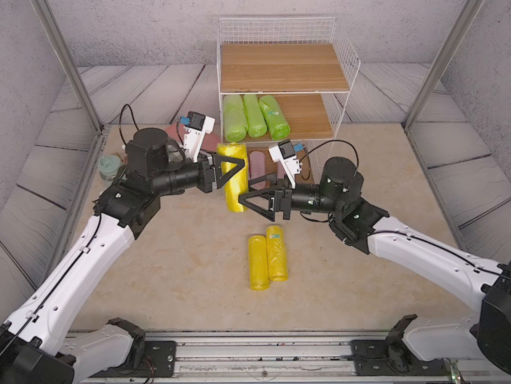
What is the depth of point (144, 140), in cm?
53.6
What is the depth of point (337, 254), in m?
0.922
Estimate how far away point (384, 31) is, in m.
0.998
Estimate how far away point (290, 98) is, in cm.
96.2
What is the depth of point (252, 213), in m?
1.003
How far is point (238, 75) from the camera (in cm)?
77.6
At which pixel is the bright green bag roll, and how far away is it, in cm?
(279, 129), 83.9 cm
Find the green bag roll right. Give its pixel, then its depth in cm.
(257, 127), 84.0 cm
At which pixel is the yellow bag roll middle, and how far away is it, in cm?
(258, 261), 85.6 cm
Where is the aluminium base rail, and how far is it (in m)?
(303, 359), 0.758 m
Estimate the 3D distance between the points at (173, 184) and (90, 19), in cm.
66.0
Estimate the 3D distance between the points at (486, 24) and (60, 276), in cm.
113.7
